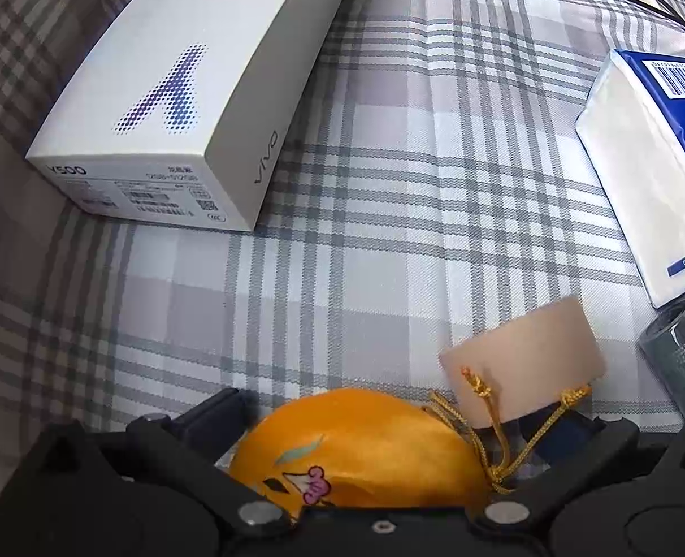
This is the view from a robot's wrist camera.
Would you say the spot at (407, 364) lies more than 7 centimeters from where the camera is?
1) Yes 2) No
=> 1
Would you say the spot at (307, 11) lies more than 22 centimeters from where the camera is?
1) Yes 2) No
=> 2
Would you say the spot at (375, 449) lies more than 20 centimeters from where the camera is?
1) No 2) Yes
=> 1
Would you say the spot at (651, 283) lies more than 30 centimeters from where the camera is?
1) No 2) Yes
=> 1
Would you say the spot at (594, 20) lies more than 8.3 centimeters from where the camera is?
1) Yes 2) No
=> 1
